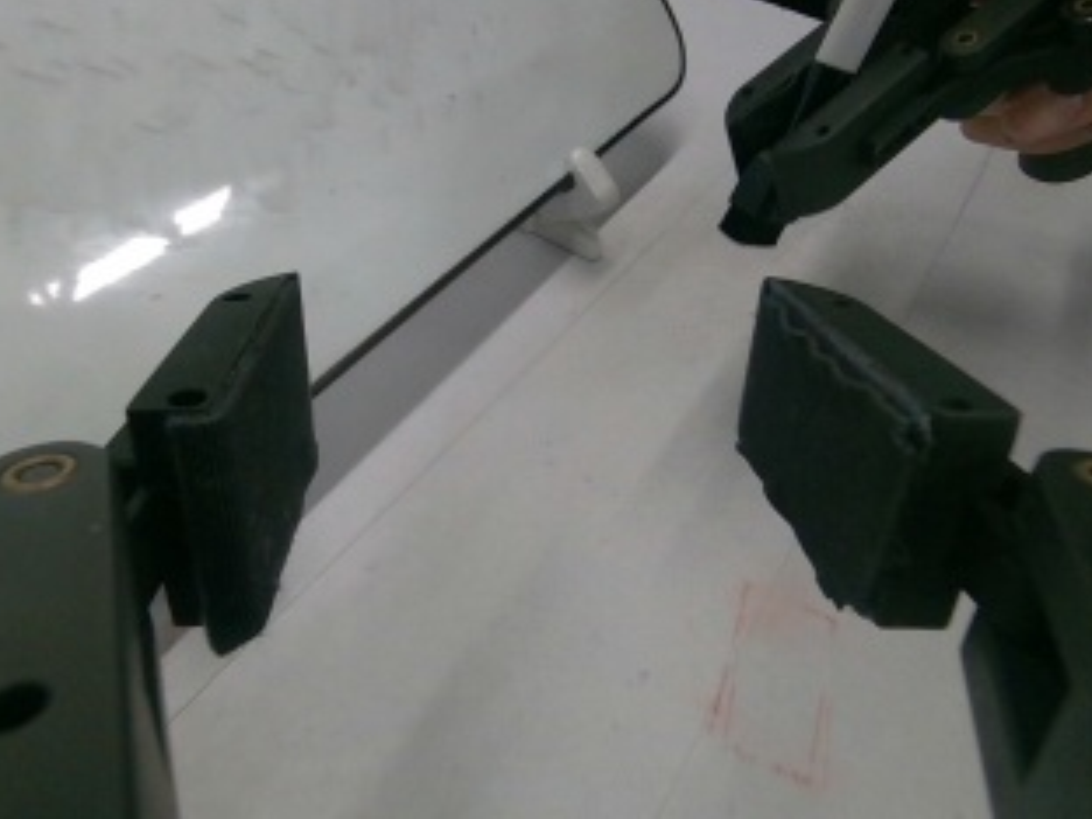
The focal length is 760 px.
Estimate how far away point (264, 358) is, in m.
0.091
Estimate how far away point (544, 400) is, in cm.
23.2
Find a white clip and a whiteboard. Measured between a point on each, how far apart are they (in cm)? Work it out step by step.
White clip: pixel (568, 222), depth ~ 27.3 cm
Whiteboard: pixel (47, 155), depth ~ 15.6 cm
Gap across the image ~ 12.3 cm
Depth gap = 27.3 - 15.6 = 11.7 cm
Total distance = sqrt(gap across the image**2 + depth gap**2) = sqrt(12.3**2 + 11.7**2) = 17.0 cm
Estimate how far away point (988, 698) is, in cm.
7.0
